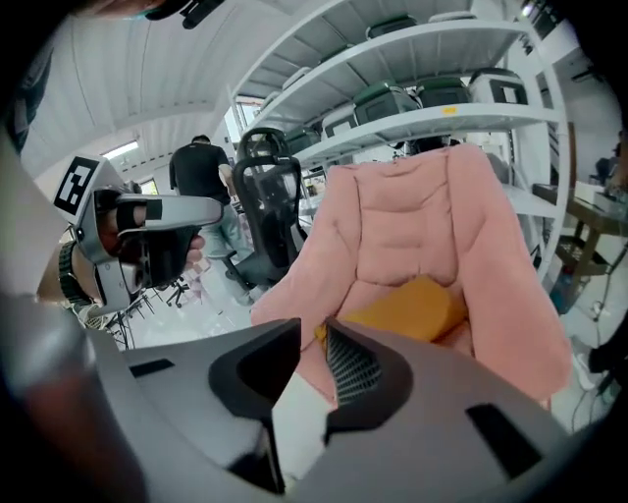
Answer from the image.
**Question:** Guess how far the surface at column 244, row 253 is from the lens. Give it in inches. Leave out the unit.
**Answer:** 49.1

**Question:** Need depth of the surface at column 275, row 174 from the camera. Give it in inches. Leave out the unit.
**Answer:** 26.6

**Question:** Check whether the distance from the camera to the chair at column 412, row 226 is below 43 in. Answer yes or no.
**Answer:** Yes.

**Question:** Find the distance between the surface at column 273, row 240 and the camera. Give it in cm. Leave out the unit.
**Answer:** 74.0

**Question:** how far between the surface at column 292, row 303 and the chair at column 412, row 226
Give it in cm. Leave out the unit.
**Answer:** 47.9

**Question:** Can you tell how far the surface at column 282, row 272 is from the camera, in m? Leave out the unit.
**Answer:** 0.775

